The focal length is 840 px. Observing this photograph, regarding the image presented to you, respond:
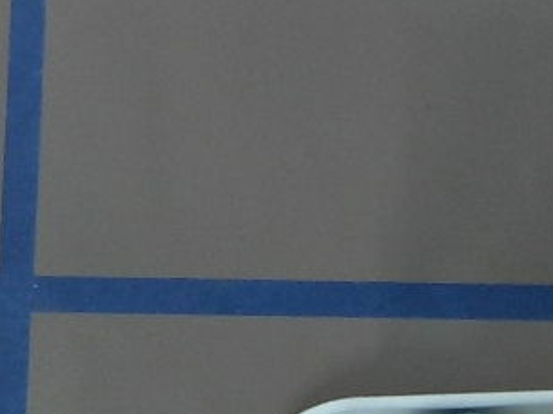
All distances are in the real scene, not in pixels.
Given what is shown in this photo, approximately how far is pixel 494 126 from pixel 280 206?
0.064 metres

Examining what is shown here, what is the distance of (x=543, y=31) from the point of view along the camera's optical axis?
0.239m

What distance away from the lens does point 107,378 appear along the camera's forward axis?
9.04 inches

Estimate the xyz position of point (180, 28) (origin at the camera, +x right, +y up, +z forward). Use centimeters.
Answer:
(-2.7, 5.1, 23.7)

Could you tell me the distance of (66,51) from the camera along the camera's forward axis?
0.236m

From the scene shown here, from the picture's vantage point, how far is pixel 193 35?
0.237 m

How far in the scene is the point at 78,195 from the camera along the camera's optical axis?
23.3cm

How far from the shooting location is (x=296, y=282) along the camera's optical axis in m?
0.233

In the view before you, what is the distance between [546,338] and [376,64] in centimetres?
8.9

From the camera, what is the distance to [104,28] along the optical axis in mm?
236

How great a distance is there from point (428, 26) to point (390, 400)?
10.3cm

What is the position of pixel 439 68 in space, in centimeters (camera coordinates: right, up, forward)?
(4.6, 3.9, 23.7)

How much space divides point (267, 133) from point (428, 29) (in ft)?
0.178

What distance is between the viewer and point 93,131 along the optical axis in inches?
9.22

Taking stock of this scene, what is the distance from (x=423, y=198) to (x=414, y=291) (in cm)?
2.6

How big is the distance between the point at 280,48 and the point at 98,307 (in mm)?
88

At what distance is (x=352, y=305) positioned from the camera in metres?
0.232

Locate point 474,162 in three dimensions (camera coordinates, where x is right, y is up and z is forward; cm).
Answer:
(5.5, 1.2, 23.6)
